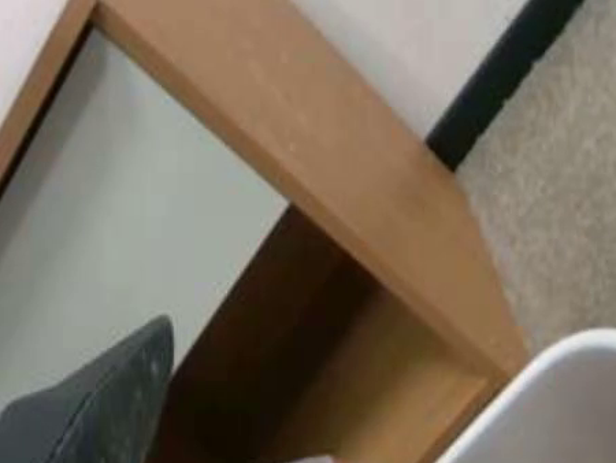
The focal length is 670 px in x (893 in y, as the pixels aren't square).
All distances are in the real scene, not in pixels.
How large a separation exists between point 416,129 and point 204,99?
43.8cm

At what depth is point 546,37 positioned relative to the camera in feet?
2.551

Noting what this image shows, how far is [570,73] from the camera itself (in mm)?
732

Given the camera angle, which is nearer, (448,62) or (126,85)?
(126,85)

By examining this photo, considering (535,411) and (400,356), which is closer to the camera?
(535,411)

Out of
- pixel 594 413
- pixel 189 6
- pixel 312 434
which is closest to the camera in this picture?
pixel 594 413

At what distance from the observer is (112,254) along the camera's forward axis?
46.5 centimetres

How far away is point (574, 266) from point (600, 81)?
176 mm

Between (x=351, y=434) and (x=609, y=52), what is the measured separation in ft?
1.359

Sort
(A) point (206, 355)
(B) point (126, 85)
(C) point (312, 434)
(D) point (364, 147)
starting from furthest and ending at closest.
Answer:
1. (A) point (206, 355)
2. (C) point (312, 434)
3. (D) point (364, 147)
4. (B) point (126, 85)

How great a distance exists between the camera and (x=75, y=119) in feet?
1.389

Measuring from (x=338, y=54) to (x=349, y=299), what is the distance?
21.2cm

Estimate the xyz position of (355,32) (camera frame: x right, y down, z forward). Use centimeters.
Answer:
(5.6, -17.0, 76.4)

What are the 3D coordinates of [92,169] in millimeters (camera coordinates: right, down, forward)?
(-133, -29, 438)

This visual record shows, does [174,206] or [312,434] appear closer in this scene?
[174,206]

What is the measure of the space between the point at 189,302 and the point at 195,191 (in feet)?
0.224

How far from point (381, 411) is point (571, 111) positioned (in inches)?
12.67

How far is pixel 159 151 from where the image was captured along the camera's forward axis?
43.7 cm

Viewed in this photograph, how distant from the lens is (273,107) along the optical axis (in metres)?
0.498

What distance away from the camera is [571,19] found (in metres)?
0.767

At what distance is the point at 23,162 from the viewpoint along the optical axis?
432 mm

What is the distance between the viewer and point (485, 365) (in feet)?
1.758

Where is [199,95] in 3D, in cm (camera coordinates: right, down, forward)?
(-6.5, -6.3, 42.6)
